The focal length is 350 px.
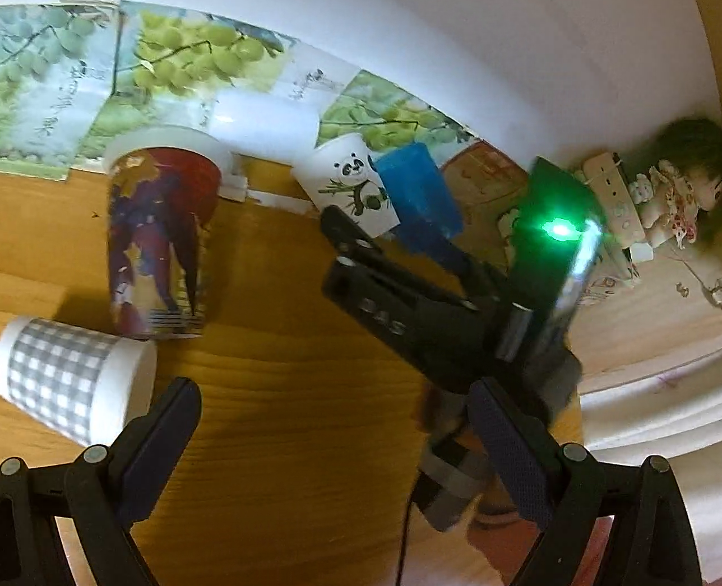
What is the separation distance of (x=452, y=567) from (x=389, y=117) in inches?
18.09

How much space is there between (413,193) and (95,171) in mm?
284

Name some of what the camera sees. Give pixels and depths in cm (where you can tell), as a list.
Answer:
- tall red-and-blue cup (159,241): 15.4 cm
- wooden table (285,370): 24.1 cm
- grey checked cup (66,378): 11.0 cm
- doll (689,191)
- panda cup (358,185): 26.4 cm

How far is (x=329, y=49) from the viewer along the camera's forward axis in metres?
0.232

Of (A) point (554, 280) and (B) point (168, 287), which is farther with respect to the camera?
(B) point (168, 287)

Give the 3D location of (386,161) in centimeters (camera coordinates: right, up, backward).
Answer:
(2.6, 12.5, -31.3)

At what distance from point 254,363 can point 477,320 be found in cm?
15.4

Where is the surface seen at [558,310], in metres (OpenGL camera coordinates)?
(0.079, -0.007, -0.122)

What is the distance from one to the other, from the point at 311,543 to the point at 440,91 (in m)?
0.399

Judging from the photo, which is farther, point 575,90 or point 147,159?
point 575,90

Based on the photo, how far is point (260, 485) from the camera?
201 millimetres

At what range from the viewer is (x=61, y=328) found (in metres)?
0.126

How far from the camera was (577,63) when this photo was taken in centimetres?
23.3

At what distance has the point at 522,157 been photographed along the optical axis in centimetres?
37.4

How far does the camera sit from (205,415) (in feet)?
0.649

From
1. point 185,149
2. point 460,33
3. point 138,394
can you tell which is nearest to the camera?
point 138,394

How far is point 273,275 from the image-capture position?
10.28 inches

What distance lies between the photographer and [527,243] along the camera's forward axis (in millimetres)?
125
